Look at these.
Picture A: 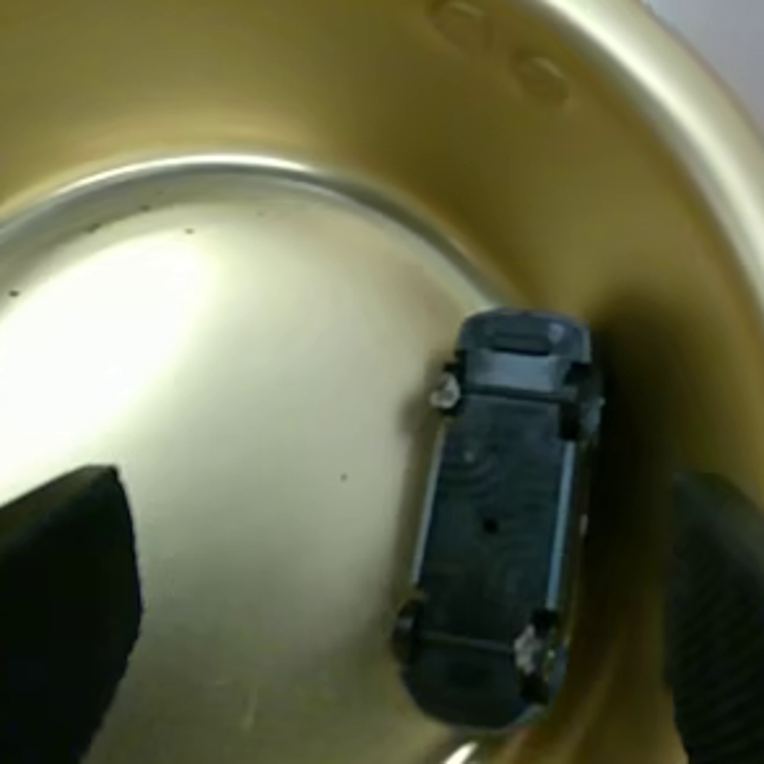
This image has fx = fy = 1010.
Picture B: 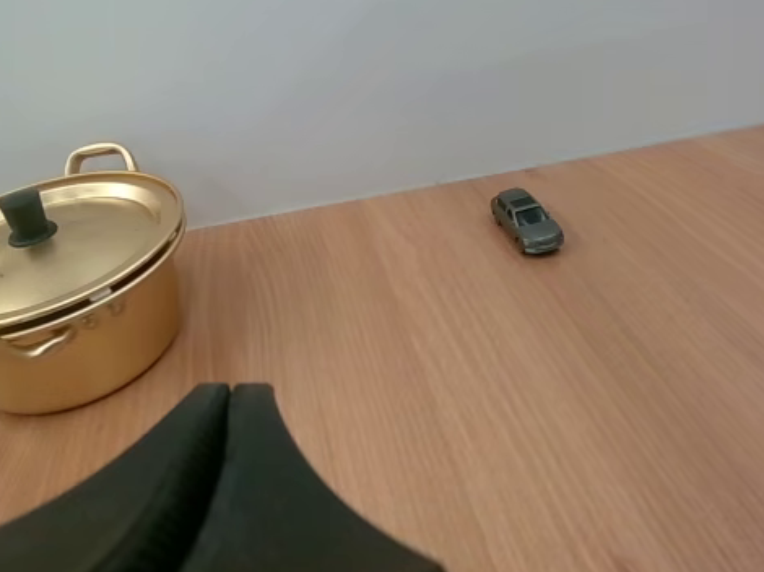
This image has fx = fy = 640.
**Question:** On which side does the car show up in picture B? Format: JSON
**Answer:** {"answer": "right"}

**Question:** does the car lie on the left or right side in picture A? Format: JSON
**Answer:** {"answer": "right"}

